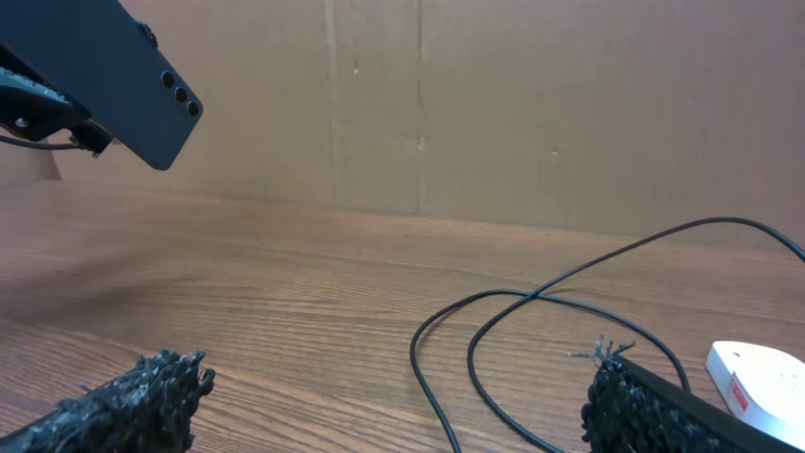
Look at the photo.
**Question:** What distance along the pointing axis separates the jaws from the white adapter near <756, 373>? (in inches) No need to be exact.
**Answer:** 6 inches

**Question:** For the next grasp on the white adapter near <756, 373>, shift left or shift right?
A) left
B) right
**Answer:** B

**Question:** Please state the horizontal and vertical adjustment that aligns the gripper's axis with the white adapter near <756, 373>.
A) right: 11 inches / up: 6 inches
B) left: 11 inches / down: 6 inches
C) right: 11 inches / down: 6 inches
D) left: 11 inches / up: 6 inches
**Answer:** C

